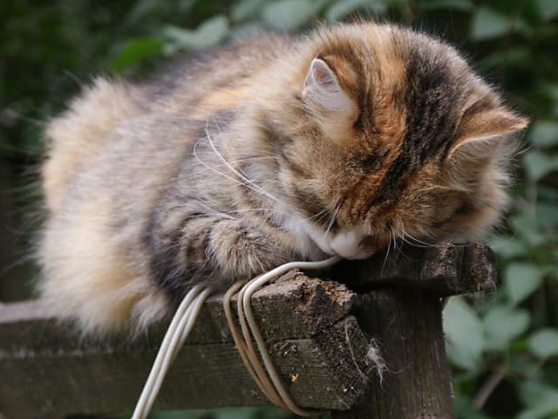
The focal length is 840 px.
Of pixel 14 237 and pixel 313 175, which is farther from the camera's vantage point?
pixel 14 237

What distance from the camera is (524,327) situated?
2.28m

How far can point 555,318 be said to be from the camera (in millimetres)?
2844

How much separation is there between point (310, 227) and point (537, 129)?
138cm

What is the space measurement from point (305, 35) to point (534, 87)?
4.07 feet

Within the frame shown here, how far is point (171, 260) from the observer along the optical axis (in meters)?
1.61

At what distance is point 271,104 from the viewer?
5.22ft

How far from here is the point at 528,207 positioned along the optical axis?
2.60 meters

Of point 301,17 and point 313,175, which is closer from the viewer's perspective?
point 313,175

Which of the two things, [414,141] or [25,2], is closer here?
[414,141]

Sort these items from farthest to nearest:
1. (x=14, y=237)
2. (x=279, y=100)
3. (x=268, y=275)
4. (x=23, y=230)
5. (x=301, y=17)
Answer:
1. (x=14, y=237)
2. (x=23, y=230)
3. (x=301, y=17)
4. (x=279, y=100)
5. (x=268, y=275)

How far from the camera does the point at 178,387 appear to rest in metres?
1.60

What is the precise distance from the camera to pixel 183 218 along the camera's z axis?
1.62m

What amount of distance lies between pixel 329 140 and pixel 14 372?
1.06 metres

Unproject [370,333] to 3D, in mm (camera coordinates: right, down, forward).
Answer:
(140, 189, 1282)

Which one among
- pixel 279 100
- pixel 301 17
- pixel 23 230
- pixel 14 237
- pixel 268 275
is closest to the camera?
pixel 268 275

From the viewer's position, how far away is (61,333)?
6.20 feet

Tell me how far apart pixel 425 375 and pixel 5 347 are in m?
1.15

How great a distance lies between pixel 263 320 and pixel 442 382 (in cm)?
29

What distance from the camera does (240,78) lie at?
82.0 inches

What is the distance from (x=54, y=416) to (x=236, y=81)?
0.92 metres

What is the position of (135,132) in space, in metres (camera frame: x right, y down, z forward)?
(-0.38, -0.20, 2.21)

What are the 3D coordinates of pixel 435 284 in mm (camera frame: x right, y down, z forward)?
(232, 111, 1242)
